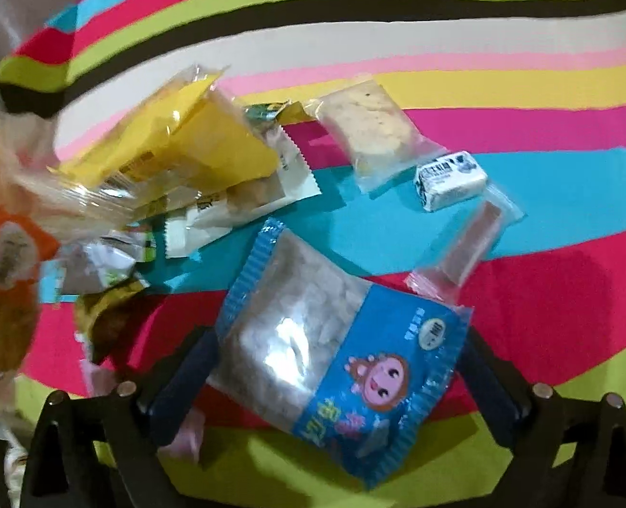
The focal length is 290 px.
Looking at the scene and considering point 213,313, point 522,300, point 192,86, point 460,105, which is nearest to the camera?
point 192,86

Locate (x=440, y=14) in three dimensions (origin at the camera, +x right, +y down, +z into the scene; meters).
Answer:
(0.117, -0.232, 0.192)

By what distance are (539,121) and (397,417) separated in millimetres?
204

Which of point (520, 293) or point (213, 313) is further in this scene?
point (213, 313)

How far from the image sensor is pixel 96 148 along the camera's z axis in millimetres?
110

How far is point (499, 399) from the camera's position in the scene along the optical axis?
0.212 feet

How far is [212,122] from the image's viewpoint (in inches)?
3.77

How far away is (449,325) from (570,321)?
0.075 metres

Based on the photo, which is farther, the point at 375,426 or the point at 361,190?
the point at 361,190

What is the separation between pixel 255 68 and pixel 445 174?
0.587 ft

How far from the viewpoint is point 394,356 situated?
0.311 feet

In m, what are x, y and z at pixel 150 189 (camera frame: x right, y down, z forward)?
(-0.074, -0.029, 0.117)

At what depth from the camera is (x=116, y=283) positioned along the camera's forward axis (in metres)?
0.127

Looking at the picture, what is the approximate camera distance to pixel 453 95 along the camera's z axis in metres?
0.164

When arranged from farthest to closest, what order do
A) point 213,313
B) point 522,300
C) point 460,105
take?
point 460,105 → point 213,313 → point 522,300

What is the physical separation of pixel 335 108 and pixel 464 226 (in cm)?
9.8

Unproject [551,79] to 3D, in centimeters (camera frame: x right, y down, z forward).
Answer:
(19.5, -14.6, 15.0)

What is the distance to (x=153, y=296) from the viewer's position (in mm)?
145

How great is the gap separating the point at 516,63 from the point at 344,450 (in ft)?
0.956

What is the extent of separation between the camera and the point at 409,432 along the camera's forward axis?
0.086 meters

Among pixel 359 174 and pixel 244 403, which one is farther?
pixel 359 174

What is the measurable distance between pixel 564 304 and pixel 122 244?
0.742 feet

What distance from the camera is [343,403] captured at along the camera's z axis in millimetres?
95
